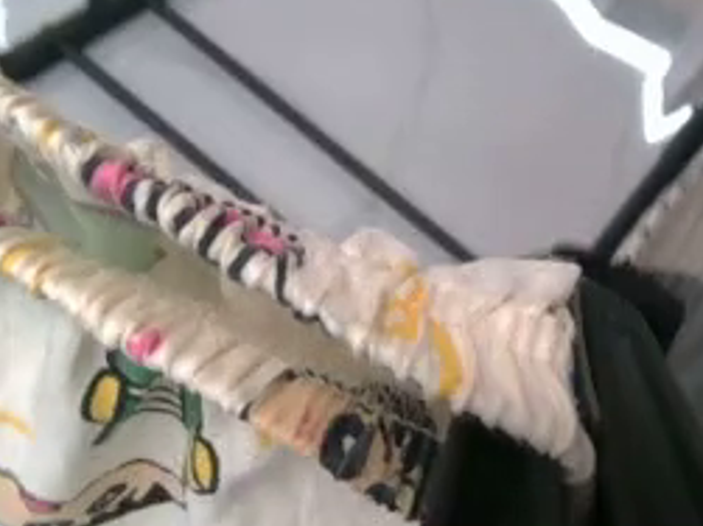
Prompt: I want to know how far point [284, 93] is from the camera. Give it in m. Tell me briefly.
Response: It's roughly 1.31 m from the lens.

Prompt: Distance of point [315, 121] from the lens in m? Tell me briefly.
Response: Around 1.29 m.

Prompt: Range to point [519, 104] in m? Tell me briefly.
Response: 1.36 m, roughly.

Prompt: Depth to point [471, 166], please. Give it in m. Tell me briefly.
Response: It's 1.30 m away.

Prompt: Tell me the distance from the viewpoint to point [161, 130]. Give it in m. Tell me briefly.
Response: Its depth is about 1.24 m.

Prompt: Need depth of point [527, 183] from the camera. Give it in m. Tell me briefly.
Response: It's about 1.30 m away.

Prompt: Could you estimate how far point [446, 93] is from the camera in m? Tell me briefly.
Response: Around 1.35 m.

